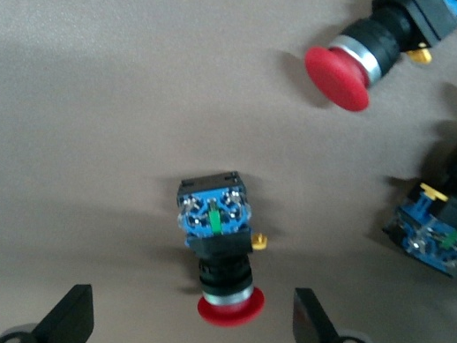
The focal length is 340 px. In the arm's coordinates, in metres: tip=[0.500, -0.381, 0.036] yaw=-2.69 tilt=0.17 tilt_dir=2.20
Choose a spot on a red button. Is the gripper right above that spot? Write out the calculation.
Red button: at (221, 247)
Spot straight below the gripper: (196, 260)
Error right in the picture ~ 0.014 m
Error up in the picture ~ 0.023 m
Picture right, in the arm's axes = (cos(yaw), sin(yaw)) = (cos(-2.69), sin(-2.69)) = (-0.900, -0.436)
Picture up, in the arm's axes = (-sin(yaw), cos(yaw)) = (0.436, -0.900)
Move = error right * picture right + error up * picture up = 0.014 * (-0.900, -0.436) + 0.023 * (0.436, -0.900) = (-0.003, -0.027) m
New position = tip + move = (0.500, -0.381) + (-0.003, -0.027) = (0.497, -0.408) m
Length of the move = sqrt((-0.003)**2 + (-0.027)**2) = 0.027 m
Lined up (within 0.02 m)? 0.027 >= 0.02, so no
